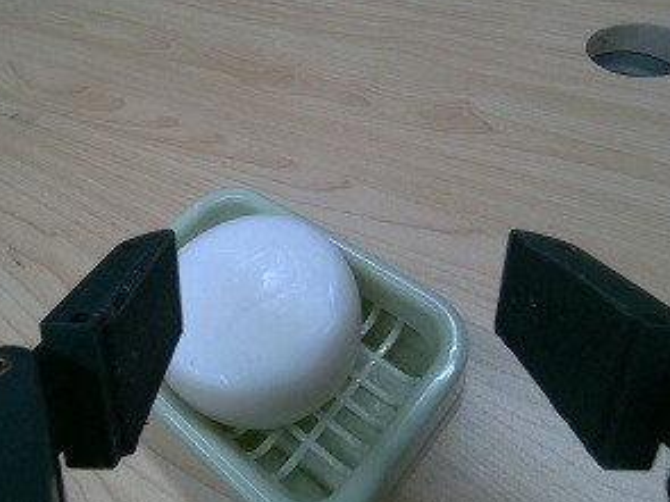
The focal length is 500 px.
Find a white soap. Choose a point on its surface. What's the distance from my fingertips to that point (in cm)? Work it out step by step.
Where the fingertips would meet: at (338, 273), depth ≈ 11.2 cm
White soap: at (264, 353), depth ≈ 13.6 cm
Forward = object depth - fingertip depth = 13.6 - 11.2 = 2.4 cm
Right of the fingertips ≈ -1.8 cm
Down from the fingertips ≈ 2.3 cm
Distance = √(forward² + right² + down²) = √(2.4² + (-1.8)² + 2.3²) = 3.8 cm
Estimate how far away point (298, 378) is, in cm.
13.6
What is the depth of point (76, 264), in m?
0.238
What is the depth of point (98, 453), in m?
0.071
